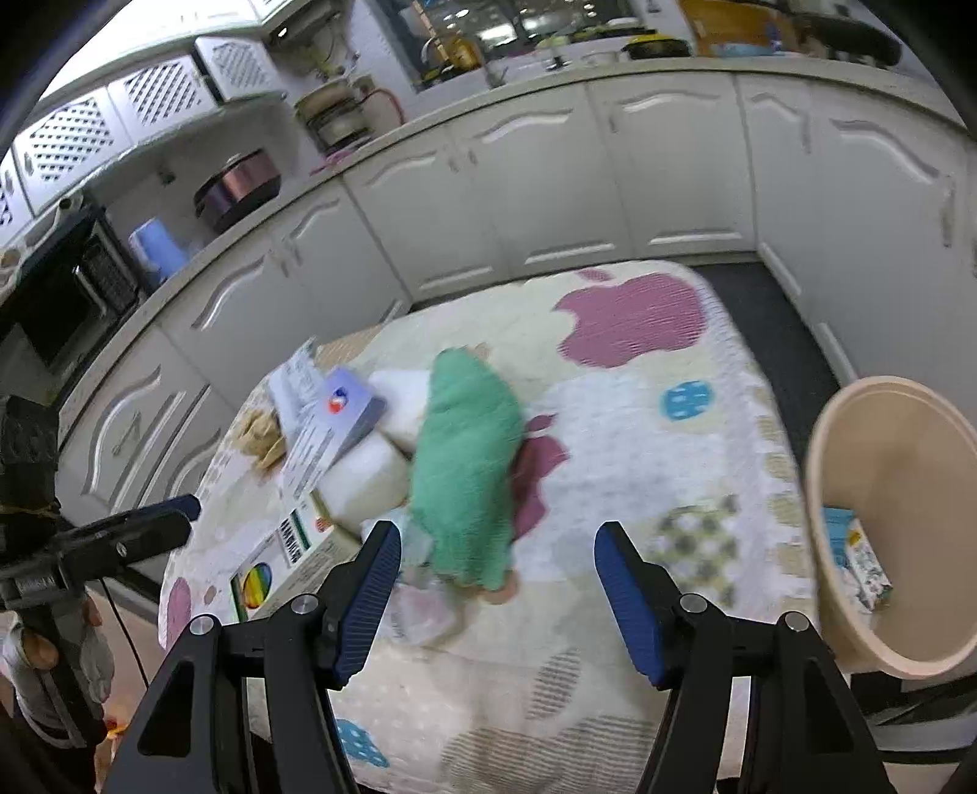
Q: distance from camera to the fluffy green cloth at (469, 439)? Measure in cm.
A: 19.3 cm
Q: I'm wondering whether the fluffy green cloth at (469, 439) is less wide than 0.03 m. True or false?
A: False
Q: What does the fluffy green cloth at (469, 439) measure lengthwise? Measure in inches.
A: 4.7 in
